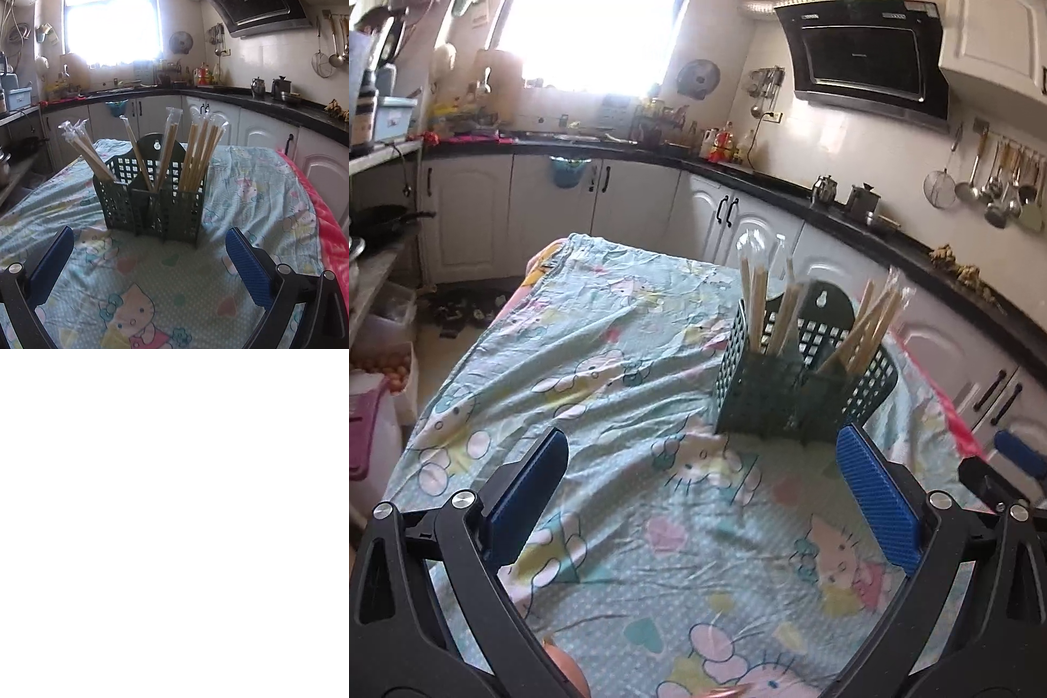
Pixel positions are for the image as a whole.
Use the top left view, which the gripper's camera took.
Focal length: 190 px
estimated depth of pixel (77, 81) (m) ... 1.649
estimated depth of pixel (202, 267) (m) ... 0.257
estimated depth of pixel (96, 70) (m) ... 1.726
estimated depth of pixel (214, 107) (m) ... 1.147
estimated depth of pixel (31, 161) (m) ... 1.023
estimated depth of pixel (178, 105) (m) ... 1.631
